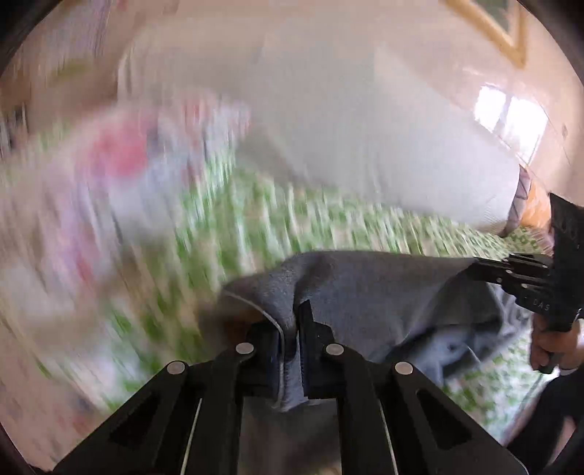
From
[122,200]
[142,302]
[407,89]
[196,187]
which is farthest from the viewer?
[407,89]

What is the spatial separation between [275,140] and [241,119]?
0.379ft

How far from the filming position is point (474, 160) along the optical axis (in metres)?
0.483

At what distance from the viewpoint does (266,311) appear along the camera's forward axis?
0.103 m

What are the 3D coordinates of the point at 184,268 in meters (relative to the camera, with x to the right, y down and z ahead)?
(-0.131, 0.028, 0.262)

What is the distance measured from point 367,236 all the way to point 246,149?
311mm

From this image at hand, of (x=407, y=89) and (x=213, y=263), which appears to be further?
(x=407, y=89)

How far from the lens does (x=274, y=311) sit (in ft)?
0.341

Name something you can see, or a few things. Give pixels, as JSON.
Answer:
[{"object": "gray pants", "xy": [383, 292]}]

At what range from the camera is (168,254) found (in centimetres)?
22.4

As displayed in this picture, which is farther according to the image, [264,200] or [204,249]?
[264,200]

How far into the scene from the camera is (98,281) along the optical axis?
0.392 ft

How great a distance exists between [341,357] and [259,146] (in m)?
0.460

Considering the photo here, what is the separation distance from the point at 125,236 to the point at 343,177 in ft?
1.563

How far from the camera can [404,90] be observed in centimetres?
37.1

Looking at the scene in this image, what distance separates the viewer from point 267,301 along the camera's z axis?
110 millimetres

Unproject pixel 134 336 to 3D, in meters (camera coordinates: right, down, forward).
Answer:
(-0.141, 0.082, 0.158)

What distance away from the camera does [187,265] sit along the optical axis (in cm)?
26.7
